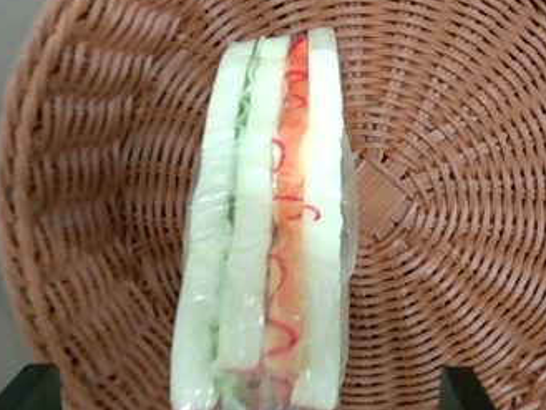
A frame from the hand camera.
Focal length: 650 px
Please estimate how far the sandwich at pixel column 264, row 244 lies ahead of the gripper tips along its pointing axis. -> 3.7 cm ahead.
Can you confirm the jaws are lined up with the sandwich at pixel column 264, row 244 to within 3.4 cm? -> Yep
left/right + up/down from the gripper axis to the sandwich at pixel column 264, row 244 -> Shift 0.1 cm to the right and 2.4 cm up.
